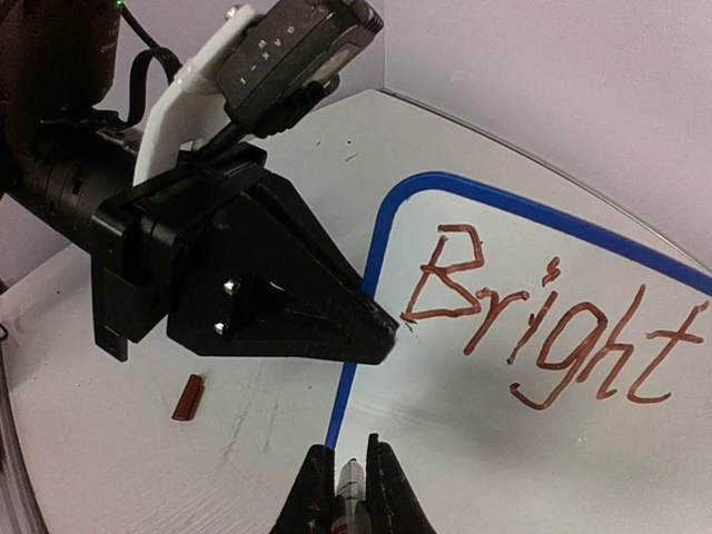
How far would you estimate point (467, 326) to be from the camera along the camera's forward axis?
0.432 feet

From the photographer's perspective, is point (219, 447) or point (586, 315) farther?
point (219, 447)

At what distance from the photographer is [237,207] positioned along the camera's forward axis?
12.3cm

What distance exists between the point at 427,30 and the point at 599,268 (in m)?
0.586

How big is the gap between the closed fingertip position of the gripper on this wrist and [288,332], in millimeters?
65

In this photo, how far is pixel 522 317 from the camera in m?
0.122

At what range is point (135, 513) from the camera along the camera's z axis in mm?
223

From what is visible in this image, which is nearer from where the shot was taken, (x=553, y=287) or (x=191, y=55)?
(x=553, y=287)

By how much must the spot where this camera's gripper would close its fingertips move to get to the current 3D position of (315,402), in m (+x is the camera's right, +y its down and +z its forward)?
(-0.028, 0.053, 0.195)

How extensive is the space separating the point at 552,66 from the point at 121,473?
0.660m

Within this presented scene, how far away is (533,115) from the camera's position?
0.486 m

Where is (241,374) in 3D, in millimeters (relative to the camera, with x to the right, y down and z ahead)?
(-89, 88, 305)

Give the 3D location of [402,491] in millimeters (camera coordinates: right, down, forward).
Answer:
(11, 46, 70)

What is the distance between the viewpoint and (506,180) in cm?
45.8

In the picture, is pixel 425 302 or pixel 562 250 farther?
pixel 425 302

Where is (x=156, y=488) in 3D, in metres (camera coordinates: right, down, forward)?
(-0.149, 0.170, 0.238)

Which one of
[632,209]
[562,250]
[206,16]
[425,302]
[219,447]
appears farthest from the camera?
[632,209]

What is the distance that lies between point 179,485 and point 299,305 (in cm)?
20.5

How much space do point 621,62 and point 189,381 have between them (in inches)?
22.86

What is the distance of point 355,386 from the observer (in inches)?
6.37

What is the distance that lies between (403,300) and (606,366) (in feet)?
0.262

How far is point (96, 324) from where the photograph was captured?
0.117m

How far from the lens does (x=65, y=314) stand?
349 millimetres

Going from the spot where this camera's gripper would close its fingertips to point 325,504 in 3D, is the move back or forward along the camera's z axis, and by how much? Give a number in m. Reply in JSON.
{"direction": "back", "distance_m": 0.024}

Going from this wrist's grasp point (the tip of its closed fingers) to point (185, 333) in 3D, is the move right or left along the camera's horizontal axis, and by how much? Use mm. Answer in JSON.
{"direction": "left", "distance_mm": 66}

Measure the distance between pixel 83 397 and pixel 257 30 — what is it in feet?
1.144

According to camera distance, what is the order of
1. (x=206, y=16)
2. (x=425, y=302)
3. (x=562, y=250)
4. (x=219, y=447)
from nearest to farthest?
(x=562, y=250) < (x=425, y=302) < (x=219, y=447) < (x=206, y=16)
